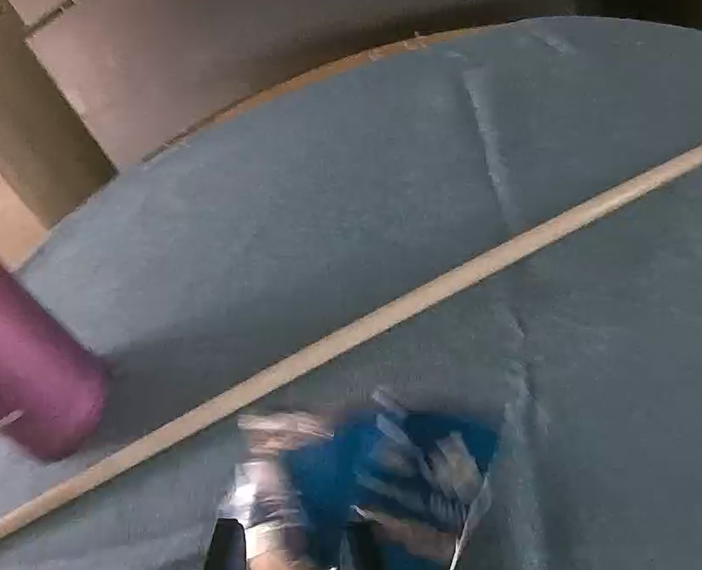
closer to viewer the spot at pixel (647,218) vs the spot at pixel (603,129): the spot at pixel (647,218)
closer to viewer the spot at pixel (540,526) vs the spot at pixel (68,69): the spot at pixel (540,526)
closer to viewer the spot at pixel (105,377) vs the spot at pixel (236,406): the spot at pixel (236,406)
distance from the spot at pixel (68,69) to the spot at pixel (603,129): 22.0 in
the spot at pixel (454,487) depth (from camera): 6.2 in
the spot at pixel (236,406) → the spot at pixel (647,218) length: 8.2 in
